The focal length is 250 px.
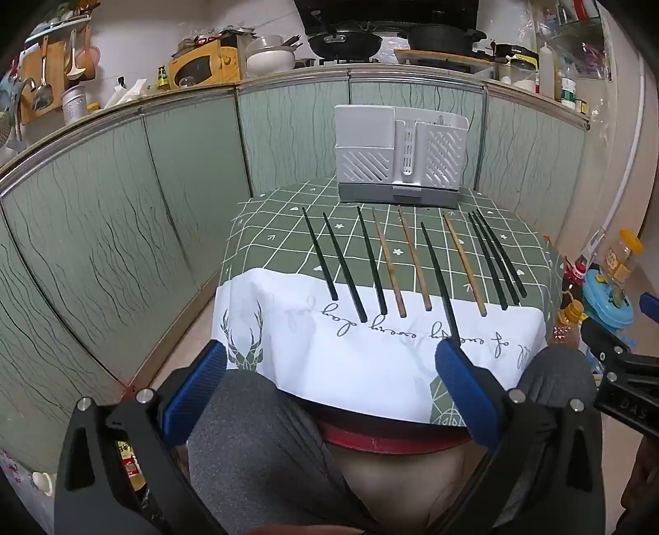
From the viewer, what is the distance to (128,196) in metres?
0.486

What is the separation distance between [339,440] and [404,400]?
0.166 metres

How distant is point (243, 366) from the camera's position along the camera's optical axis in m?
0.320

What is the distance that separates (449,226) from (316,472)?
395mm

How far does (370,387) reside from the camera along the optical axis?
20.1cm

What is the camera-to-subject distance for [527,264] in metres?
0.309

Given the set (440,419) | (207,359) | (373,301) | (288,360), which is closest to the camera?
(207,359)

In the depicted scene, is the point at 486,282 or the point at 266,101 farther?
the point at 266,101

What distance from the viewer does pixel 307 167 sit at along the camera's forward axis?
2.967ft

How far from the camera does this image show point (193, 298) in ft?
2.652

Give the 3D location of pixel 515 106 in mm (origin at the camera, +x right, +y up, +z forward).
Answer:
(590, 530, 505)

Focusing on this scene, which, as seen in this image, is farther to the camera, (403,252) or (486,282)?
(403,252)

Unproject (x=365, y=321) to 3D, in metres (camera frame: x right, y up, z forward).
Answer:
(0.036, -0.049, 0.254)

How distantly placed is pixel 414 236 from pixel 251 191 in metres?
0.881

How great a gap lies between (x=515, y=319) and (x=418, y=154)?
0.315 meters

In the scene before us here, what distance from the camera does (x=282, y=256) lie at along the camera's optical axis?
347 millimetres

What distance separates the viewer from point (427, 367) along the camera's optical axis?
8.06 inches
